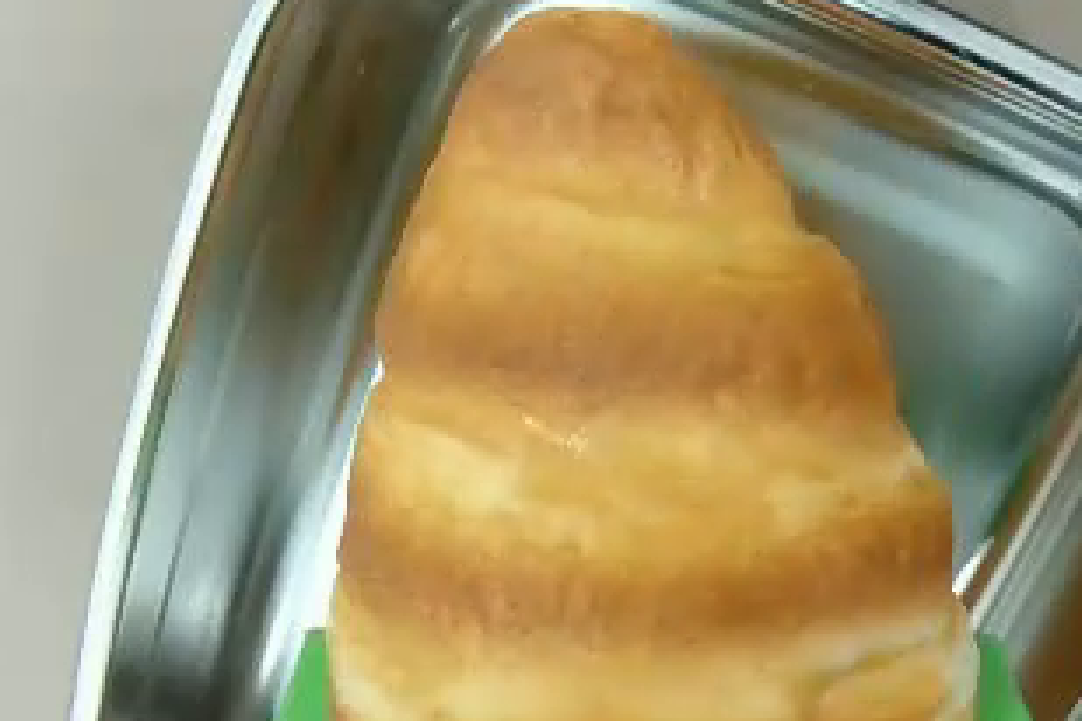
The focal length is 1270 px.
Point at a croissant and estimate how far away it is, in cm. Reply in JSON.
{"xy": [646, 467], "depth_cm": 9.8}
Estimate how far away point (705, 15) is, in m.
0.167
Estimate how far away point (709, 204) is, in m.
0.103
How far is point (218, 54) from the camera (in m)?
0.183
